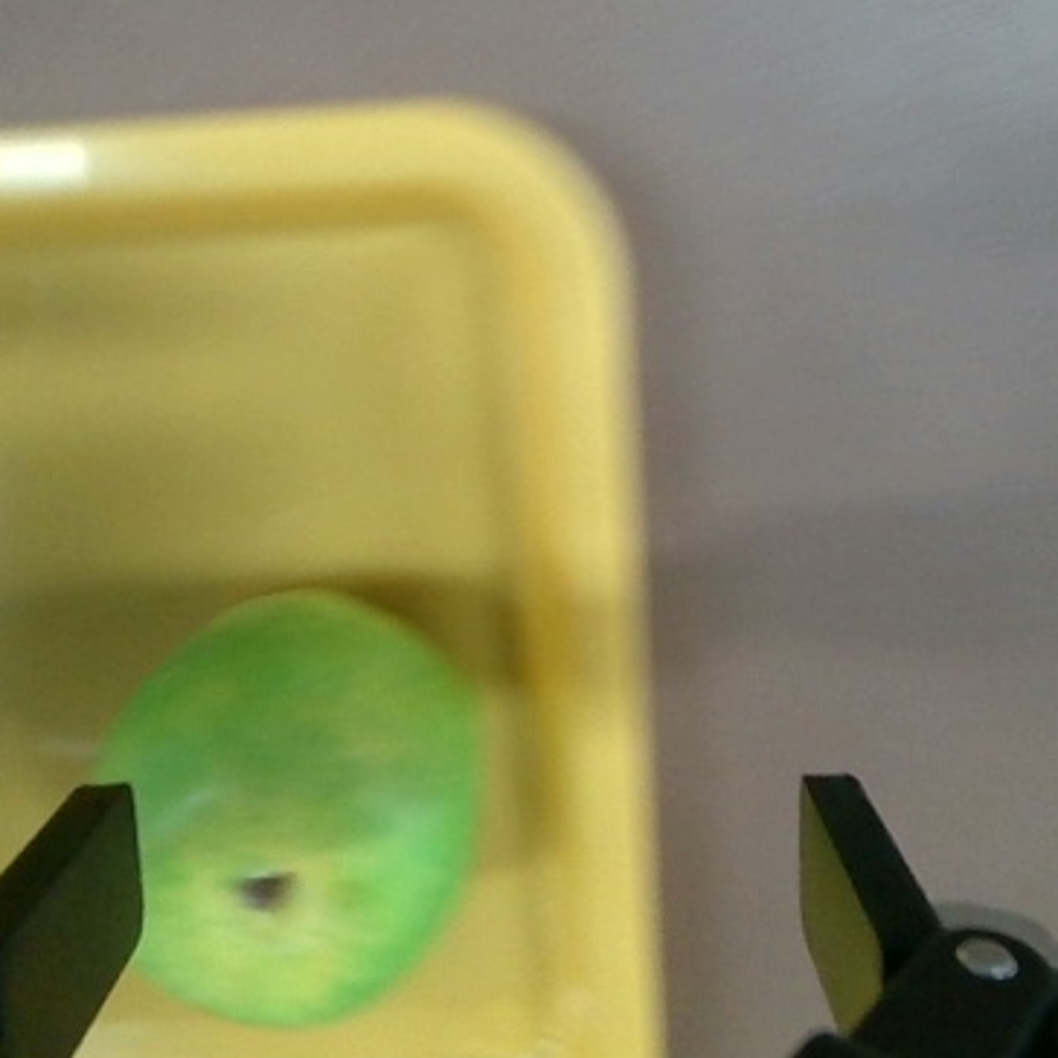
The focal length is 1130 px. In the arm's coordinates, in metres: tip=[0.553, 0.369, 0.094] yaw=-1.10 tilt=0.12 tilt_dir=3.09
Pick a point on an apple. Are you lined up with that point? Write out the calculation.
Apple: pixel (300, 757)
Where the gripper would land: (514, 576)
Error right in the picture ~ -0.034 m
Error up in the picture ~ -0.012 m
Picture right, in the arm's axes = (cos(yaw), sin(yaw)) = (cos(-1.10), sin(-1.10)) = (0.454, -0.891)
Picture up, in the arm's axes = (-sin(yaw), cos(yaw)) = (0.891, 0.454)
Move = error right * picture right + error up * picture up = -0.034 * (0.454, -0.891) + (-0.012) * (0.891, 0.454) = (-0.026, 0.025) m
Goal = tip + move = (0.553, 0.369) + (-0.026, 0.025) = (0.527, 0.394) m
Distance to move = sqrt((-0.026)**2 + 0.025**2) = 0.036 m
Lined up (within 0.02 m)? 0.036 >= 0.02, so no
